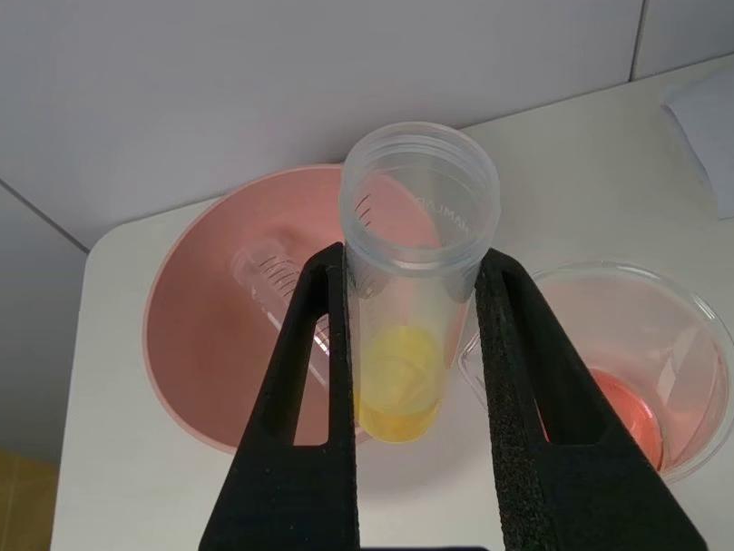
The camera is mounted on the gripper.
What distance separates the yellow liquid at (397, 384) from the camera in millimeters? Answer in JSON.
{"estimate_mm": 143}
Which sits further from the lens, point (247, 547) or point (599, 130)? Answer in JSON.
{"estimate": "point (599, 130)"}
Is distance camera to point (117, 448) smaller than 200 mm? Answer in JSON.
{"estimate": false}
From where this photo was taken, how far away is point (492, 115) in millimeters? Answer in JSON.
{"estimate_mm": 388}
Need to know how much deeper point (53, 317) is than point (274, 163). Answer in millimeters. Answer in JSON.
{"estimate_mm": 128}
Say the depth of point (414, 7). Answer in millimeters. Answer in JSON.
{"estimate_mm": 310}
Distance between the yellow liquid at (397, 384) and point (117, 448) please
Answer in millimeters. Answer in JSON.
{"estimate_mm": 261}
